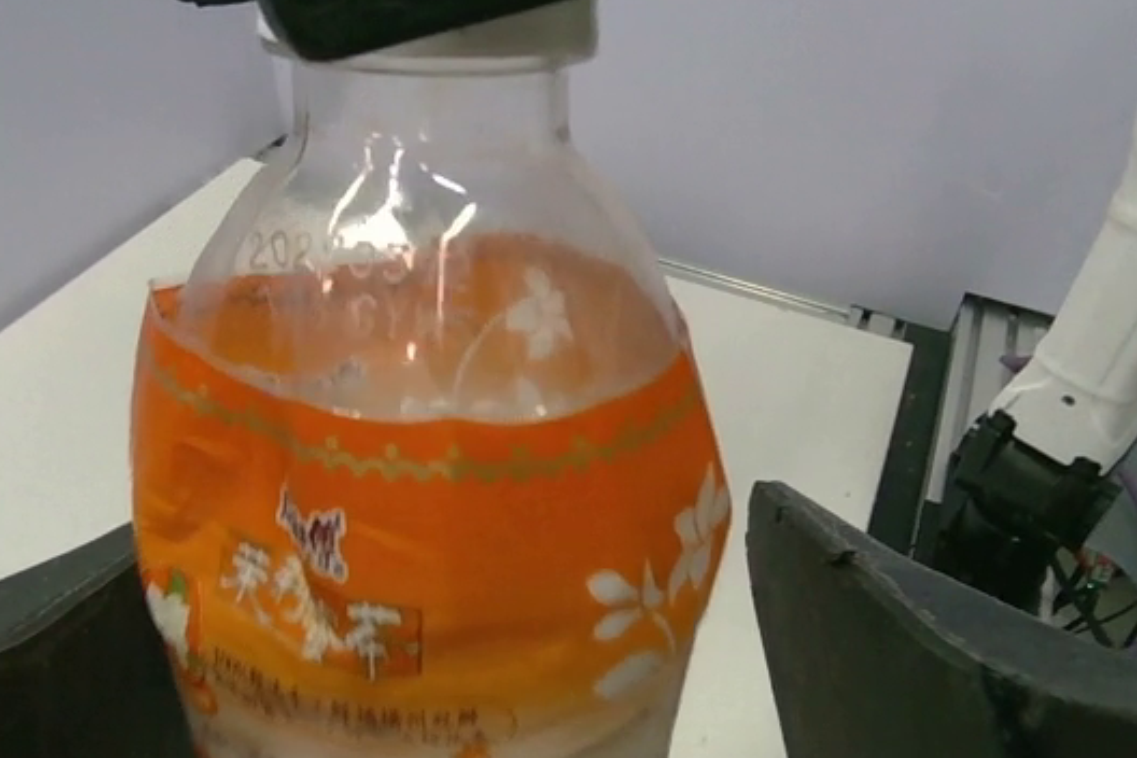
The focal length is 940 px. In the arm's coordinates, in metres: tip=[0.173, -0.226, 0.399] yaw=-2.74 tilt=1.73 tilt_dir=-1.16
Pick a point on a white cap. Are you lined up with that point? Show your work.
White cap: pixel (554, 29)
Going straight down, the gripper lands: below the picture
Gap right in the picture ≈ 0.003 m
Gap up in the picture ≈ -0.026 m, after correcting for the viewing angle (in raw pixels, the point is above the landing spot)
Picture right, in the arm's axes = (cos(yaw), sin(yaw)) = (cos(-2.74), sin(-2.74)) = (-0.920, -0.391)
Picture up, in the arm's axes = (-sin(yaw), cos(yaw)) = (0.391, -0.920)
Move = gap right × picture right + gap up × picture up = 0.003 × (-0.920, -0.391) + (-0.026) × (0.391, -0.920) = (-0.013, 0.023) m
Target = tip + move = (0.173, -0.226) + (-0.013, 0.023) = (0.160, -0.203) m
Length of the move = √((-0.013)² + 0.023²) = 0.026 m
Lined up (within 0.02 m)? 0.026 ≥ 0.02, so no
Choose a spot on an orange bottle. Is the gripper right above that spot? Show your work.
Orange bottle: pixel (433, 492)
Going straight down, the gripper lands: below the picture
Gap right in the picture ≈ -0.005 m
Gap up in the picture ≈ -0.051 m, after correcting for the viewing angle (in raw pixels, the point is above the landing spot)
Picture right, in the arm's axes = (cos(yaw), sin(yaw)) = (cos(-2.74), sin(-2.74)) = (-0.920, -0.391)
Picture up, in the arm's axes = (-sin(yaw), cos(yaw)) = (0.391, -0.920)
Move = gap right × picture right + gap up × picture up = -0.005 × (-0.920, -0.391) + (-0.051) × (0.391, -0.920) = (-0.015, 0.049) m
Target = tip + move = (0.173, -0.226) + (-0.015, 0.049) = (0.158, -0.177) m
Length of the move = √((-0.015)² + 0.049²) = 0.051 m
Lined up (within 0.02 m)? 0.051 ≥ 0.02, so no
